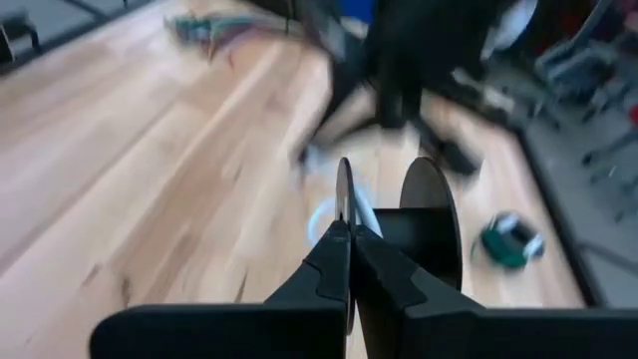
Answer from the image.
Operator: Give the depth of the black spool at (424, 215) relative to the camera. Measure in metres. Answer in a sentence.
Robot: The distance from the camera to the black spool at (424, 215) is 0.126 m.
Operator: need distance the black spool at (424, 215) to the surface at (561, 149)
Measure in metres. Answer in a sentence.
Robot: The distance of the black spool at (424, 215) from the surface at (561, 149) is about 3.573 m.
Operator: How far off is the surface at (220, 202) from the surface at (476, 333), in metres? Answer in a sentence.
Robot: Measured point to point, the surface at (476, 333) and the surface at (220, 202) are 0.302 m apart.
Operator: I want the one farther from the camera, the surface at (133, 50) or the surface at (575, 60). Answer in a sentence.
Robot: Between the surface at (133, 50) and the surface at (575, 60), the more distant from the lens is the surface at (575, 60).
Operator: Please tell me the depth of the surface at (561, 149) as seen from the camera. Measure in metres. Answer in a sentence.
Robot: Looking through the camera, the surface at (561, 149) is about 2.944 m away.
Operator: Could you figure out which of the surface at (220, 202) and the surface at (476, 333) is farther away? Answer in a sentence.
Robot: Comparing the surface at (476, 333) and the surface at (220, 202), the more distant object is the surface at (220, 202).
